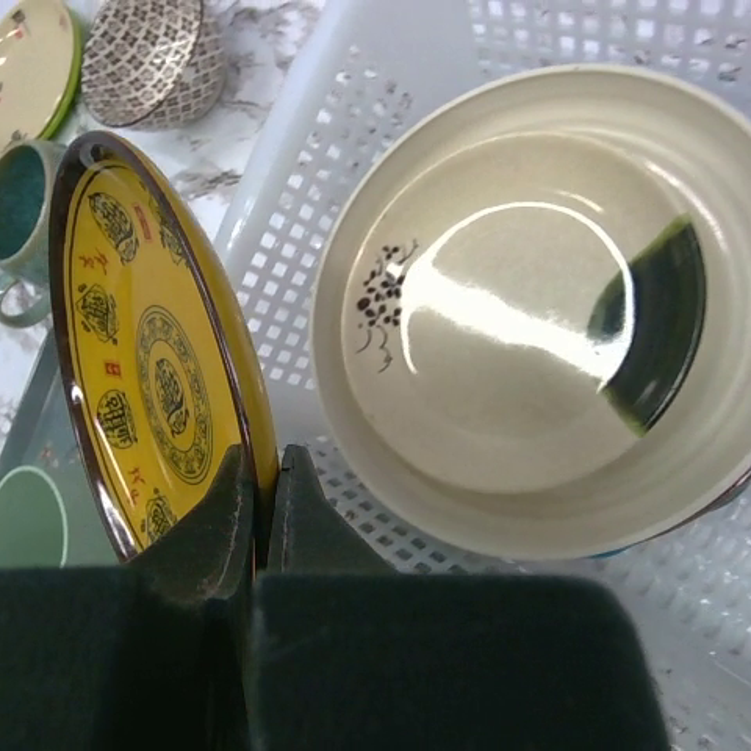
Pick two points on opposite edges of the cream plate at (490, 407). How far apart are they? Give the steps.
Real size ≈ 19.2 cm
Opposite edges: (553, 69), (553, 557)
Size in the image = 557 - 69 = 488 px
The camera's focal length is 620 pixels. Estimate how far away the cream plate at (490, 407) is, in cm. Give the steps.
Depth = focal length · real size / size in the image = 620 · 19.2 / 488 = 24.4 cm
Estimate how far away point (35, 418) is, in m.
0.52
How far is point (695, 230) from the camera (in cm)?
21.5
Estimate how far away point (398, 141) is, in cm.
28.5
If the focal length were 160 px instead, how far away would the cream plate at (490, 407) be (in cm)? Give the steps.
Depth = focal length · real size / size in the image = 160 · 19.2 / 488 = 6.3 cm
